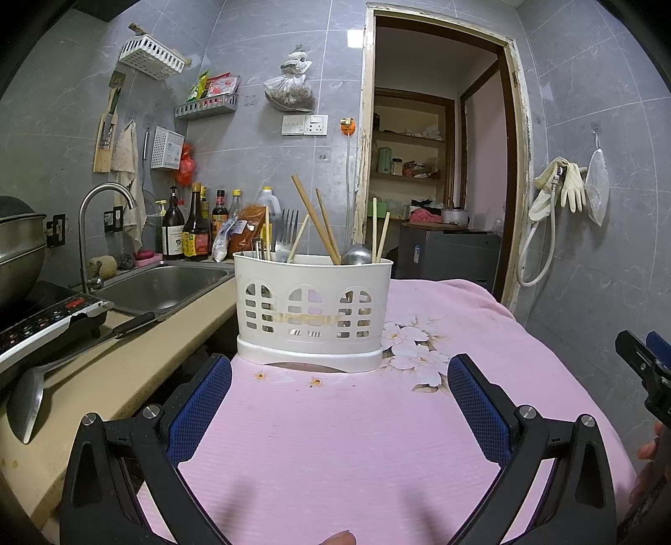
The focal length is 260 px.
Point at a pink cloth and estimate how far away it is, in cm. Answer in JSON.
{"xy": [301, 457], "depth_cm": 16.8}
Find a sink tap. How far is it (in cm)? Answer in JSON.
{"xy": [131, 201], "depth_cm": 44.0}
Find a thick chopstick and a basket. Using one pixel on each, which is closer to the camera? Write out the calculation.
Thick chopstick: at (334, 256), depth ≈ 30.1 cm
Basket: at (308, 309), depth ≈ 27.1 cm
Compare the depths: 27.1 < 30.1
Closer: basket
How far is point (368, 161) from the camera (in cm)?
88.2
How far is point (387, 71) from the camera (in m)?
1.682
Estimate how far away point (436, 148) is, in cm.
199.8
